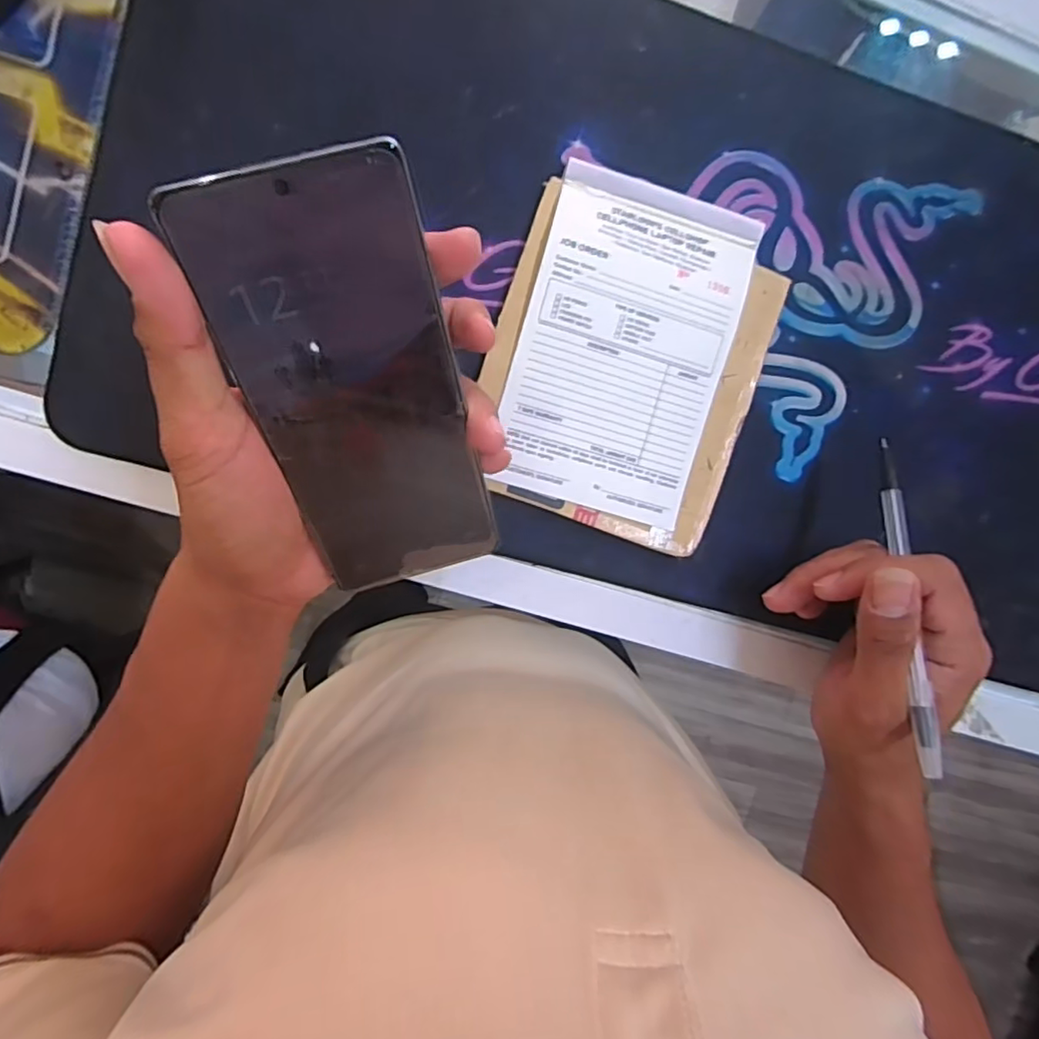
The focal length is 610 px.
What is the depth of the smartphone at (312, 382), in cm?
22.6
